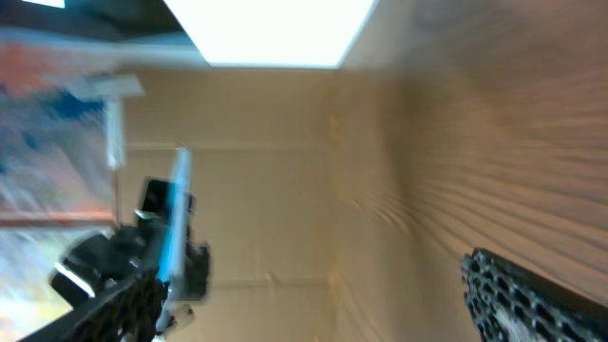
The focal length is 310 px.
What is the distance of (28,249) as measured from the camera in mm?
815

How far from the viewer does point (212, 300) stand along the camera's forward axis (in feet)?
2.81

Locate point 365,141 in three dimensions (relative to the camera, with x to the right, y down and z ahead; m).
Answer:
(0.115, -0.051, 0.553)

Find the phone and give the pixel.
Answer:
(176, 214)

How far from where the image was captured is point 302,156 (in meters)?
0.84

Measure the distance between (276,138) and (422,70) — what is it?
54.0 cm

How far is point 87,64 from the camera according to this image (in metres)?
0.79

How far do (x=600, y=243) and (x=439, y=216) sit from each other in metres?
0.15

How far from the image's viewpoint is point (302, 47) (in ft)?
2.35

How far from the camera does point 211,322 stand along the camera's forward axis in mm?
861

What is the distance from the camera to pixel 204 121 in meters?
0.82

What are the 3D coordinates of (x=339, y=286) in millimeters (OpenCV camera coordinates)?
(99, 302, 795)

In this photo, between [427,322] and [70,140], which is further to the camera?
[70,140]

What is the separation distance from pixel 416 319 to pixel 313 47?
1.945ft

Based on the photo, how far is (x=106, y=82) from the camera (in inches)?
31.17

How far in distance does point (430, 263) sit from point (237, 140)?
621mm

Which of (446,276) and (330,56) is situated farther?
(330,56)
